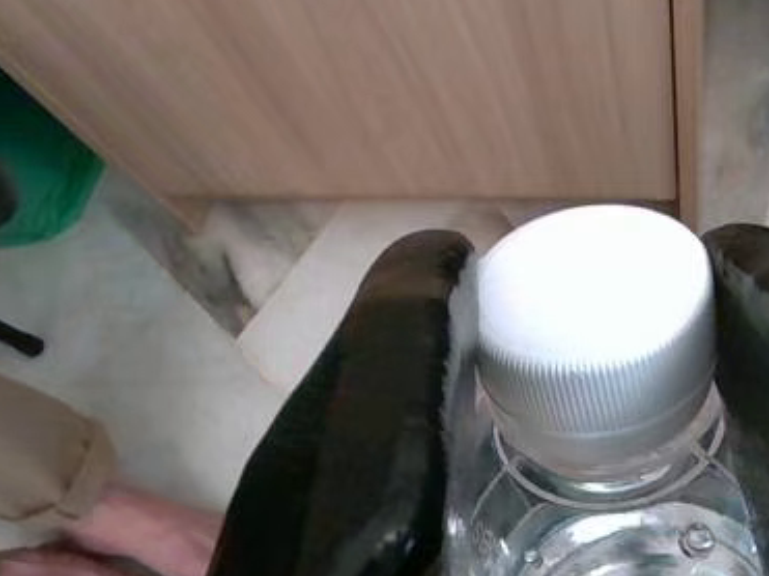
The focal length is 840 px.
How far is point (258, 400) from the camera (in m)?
0.87
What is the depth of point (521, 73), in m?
0.63
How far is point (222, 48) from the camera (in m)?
0.66
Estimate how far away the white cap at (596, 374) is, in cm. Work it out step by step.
Physical size ~ 3.1 cm
Endpoints: (593, 206), (599, 467)
Size in the image = sqrt((599 - 593)**2 + (467 - 206)**2) = 261 px
Distance = focal length * physical size / size in the image = 840 * 3.1 / 261 = 10.0 cm
